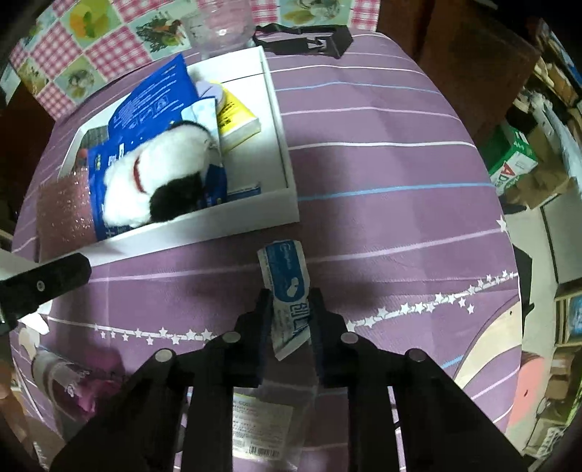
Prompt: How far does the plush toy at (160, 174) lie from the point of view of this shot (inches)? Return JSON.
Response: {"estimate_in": 4.0}

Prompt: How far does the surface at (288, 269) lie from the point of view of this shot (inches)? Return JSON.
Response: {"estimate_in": 5.2}

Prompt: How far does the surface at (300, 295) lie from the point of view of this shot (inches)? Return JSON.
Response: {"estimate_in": 5.0}

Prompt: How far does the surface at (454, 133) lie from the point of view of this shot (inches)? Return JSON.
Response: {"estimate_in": 6.3}

